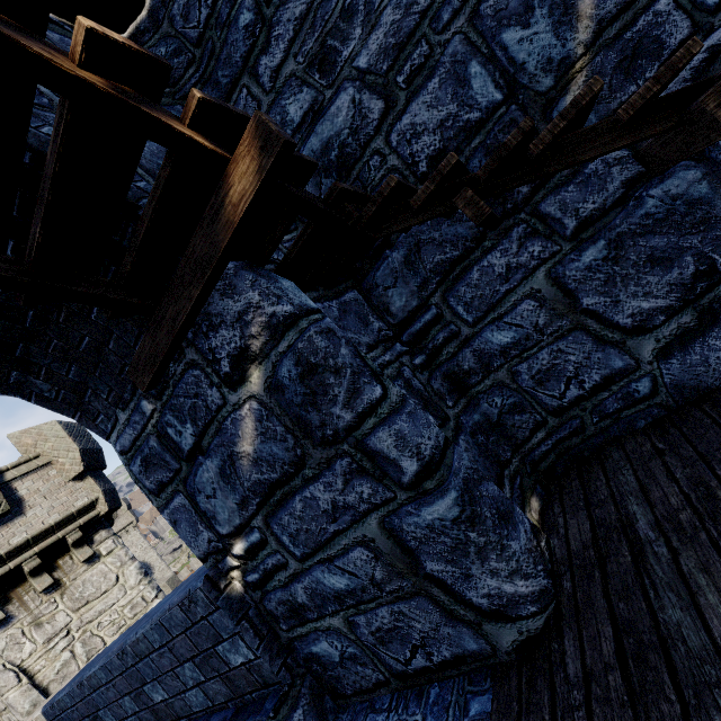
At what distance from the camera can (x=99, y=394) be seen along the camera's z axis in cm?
289

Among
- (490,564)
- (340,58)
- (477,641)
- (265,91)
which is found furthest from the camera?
(265,91)

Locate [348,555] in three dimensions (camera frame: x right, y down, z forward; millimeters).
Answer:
(-76, 1262, 2328)

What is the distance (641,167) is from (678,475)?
2.02 meters

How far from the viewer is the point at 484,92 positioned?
2.66 meters

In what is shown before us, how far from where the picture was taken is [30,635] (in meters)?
8.68

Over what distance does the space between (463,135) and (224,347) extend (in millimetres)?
2397

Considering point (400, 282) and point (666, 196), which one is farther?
point (400, 282)

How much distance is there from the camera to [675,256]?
8.16 feet

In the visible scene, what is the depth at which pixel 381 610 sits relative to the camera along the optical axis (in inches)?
92.5

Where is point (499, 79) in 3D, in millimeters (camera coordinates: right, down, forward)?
(1003, -2027, 2600)

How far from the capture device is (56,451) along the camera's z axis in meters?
10.8

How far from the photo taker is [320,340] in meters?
2.06

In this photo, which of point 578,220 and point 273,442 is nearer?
point 273,442

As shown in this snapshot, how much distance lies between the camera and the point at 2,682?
7.90m

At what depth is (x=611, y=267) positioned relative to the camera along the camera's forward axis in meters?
2.65

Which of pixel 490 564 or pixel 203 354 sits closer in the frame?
pixel 490 564

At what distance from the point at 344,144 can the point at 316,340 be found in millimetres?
2107

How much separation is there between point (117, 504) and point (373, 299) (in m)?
12.4

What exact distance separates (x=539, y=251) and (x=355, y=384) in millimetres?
1894

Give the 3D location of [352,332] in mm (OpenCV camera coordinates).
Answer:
(-68, -222, 2898)

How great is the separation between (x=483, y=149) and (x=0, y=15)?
2.69m

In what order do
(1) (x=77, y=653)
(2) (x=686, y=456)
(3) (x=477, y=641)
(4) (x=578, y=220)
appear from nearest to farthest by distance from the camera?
(3) (x=477, y=641), (2) (x=686, y=456), (4) (x=578, y=220), (1) (x=77, y=653)
